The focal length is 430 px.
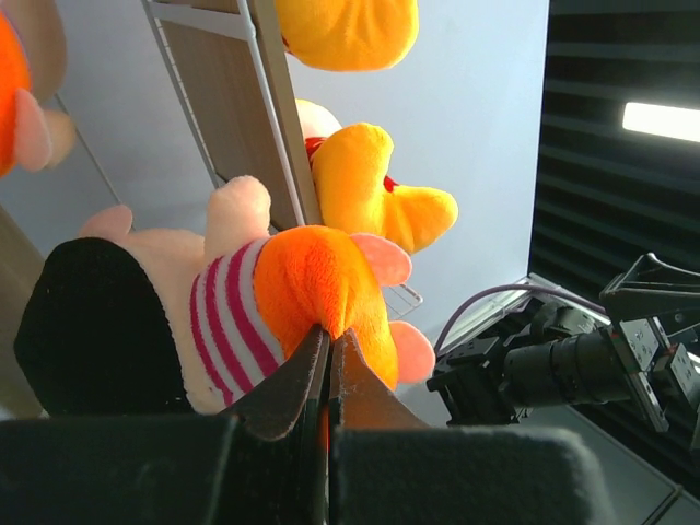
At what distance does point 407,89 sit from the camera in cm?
53.6

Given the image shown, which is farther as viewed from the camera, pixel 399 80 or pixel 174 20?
pixel 399 80

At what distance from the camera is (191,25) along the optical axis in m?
0.247

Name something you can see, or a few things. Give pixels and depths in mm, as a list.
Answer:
- doll [264, 312]: 139 mm
- yellow bear [366, 191]: 233 mm

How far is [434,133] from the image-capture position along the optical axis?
58.7cm

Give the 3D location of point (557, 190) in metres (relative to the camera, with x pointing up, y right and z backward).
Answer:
(0.373, 0.993, -2.102)

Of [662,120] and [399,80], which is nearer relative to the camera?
[399,80]

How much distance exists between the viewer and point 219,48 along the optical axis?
0.752 feet

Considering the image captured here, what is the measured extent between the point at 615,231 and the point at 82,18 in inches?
83.40

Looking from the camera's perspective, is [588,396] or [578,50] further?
[578,50]

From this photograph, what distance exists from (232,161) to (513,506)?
0.320m

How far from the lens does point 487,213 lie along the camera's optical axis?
72.2cm

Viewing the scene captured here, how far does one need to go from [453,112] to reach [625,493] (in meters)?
2.698

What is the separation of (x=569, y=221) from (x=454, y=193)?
173.8 centimetres

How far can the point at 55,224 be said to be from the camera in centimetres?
36.5

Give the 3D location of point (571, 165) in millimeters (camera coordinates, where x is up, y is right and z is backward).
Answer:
(468, 1001, -1976)

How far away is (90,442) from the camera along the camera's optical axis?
0.032 m

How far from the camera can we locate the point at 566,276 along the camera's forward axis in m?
2.281
